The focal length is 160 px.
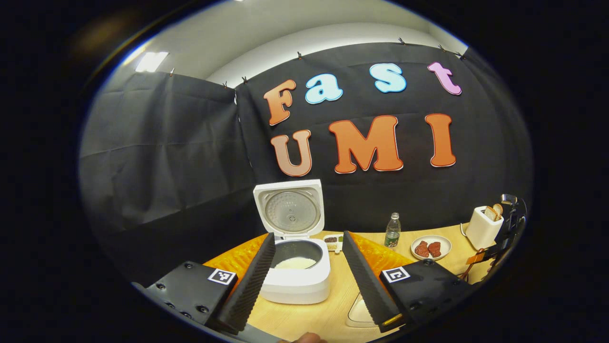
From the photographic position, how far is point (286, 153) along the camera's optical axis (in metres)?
1.027

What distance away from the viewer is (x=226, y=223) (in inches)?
33.59

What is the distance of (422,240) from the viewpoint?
1.594ft

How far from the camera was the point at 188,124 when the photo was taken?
28.32 inches

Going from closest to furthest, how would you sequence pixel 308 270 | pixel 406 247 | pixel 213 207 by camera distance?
pixel 308 270
pixel 406 247
pixel 213 207

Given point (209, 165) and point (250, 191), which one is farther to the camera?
point (250, 191)

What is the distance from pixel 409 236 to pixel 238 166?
121.7cm

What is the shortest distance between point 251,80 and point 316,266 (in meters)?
1.584

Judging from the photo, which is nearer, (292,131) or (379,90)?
(379,90)

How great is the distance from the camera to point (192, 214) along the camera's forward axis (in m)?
0.642

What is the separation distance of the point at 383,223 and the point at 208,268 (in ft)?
2.813

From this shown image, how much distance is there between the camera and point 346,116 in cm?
73.2

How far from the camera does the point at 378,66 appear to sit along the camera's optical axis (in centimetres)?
55.7

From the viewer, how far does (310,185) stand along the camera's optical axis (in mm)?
476

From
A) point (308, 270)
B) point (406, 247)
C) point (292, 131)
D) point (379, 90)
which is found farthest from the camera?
point (292, 131)

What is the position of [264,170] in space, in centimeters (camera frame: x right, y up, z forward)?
(-33.0, 2.9, 120.4)

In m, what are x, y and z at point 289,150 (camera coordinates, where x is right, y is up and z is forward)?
(-0.103, 0.175, 1.002)

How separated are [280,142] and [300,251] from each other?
798 mm

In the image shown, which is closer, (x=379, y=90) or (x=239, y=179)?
(x=379, y=90)

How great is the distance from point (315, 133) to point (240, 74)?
50.94 inches

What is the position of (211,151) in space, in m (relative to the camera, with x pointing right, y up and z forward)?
(-0.628, 0.167, 0.864)

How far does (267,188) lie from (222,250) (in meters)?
0.706

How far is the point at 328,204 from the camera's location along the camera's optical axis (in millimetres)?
903
